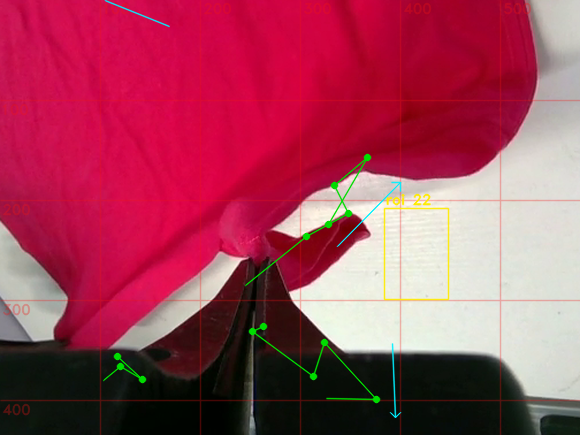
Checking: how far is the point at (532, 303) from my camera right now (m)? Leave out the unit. 0.348
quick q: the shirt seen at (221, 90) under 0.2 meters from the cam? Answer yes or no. no
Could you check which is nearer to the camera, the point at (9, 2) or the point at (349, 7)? point at (349, 7)
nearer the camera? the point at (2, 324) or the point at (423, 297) point at (423, 297)
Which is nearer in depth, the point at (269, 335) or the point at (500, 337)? point at (269, 335)
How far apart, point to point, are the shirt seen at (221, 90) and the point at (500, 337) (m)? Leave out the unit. 0.305
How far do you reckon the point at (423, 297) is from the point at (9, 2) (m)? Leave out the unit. 0.463
